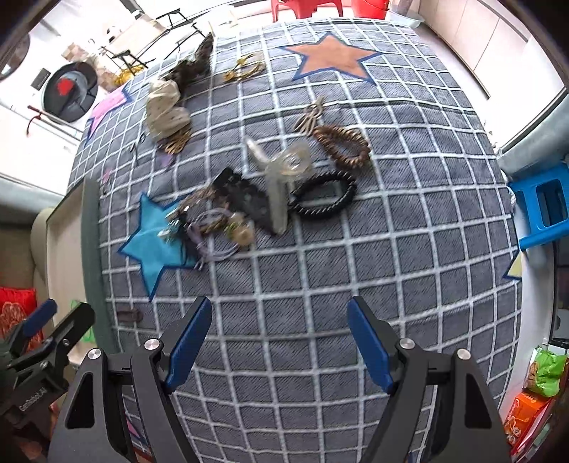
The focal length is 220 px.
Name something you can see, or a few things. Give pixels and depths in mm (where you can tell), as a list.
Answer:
- blue stool (541, 207)
- grey checked cloth (391, 256): 178 mm
- black hair tie (325, 194)
- brown bead bracelet (343, 142)

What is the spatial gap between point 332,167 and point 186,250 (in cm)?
16.9

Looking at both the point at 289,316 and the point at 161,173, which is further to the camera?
the point at 161,173

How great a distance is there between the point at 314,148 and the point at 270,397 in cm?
25.5

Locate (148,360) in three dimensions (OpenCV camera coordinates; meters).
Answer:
(-0.047, 0.042, 0.061)

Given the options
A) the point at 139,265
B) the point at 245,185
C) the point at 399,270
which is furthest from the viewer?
the point at 139,265

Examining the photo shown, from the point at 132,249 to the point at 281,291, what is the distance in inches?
7.65

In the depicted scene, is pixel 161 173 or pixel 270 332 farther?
pixel 161 173

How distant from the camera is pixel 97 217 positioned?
25.1 cm

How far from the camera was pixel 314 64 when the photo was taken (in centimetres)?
22.0

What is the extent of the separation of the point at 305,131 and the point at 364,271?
15.2cm

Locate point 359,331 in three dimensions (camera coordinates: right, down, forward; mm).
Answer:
(38, 41, 91)

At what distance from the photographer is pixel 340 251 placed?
18.7 cm

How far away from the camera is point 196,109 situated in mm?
242

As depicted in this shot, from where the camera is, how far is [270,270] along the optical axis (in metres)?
0.196

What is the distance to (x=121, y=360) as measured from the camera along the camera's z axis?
0.061 metres

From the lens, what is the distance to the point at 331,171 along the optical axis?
0.641 ft

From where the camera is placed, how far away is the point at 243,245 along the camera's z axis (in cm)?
20.4
